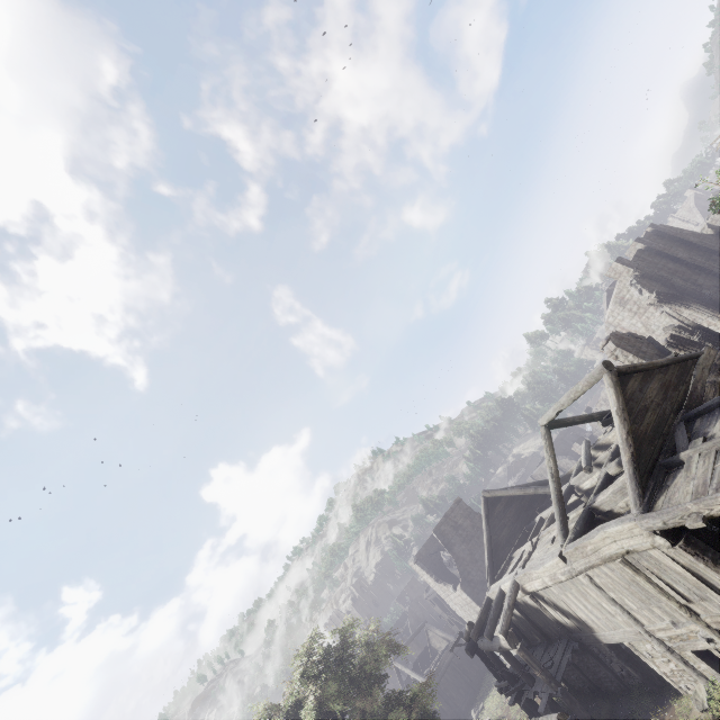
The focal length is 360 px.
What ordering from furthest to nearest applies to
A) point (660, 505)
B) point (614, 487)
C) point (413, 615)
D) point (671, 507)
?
point (413, 615)
point (614, 487)
point (660, 505)
point (671, 507)

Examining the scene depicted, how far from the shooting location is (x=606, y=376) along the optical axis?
12.8 m

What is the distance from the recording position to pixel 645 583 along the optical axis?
1075 centimetres

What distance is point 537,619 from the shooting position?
56.6ft

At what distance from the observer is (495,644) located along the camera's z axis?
1683 centimetres

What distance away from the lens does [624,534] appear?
10492 mm

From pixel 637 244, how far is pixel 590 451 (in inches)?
858

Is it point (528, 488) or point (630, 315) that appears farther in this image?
point (630, 315)

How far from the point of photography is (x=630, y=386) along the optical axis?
41.9 ft

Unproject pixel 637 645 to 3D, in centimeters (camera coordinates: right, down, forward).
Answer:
(982, 1009, 1274)

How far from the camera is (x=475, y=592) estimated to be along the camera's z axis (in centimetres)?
2816

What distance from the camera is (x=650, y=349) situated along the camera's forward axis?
18875 mm

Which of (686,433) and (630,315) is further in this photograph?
(630,315)

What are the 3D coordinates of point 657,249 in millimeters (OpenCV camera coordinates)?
(25223, -9393, 30516)

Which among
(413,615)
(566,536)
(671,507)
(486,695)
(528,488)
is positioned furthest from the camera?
(413,615)

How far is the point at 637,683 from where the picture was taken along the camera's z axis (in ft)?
45.5

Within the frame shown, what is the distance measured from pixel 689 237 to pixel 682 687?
35.4m

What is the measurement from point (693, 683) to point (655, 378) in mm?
9874

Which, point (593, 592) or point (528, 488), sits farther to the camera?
point (528, 488)

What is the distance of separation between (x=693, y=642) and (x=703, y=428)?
20.8 ft

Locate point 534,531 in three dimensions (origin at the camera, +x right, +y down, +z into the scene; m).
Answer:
(9.84, 9.65, 20.25)

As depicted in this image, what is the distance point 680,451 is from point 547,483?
50.8ft

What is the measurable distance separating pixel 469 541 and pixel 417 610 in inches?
1998
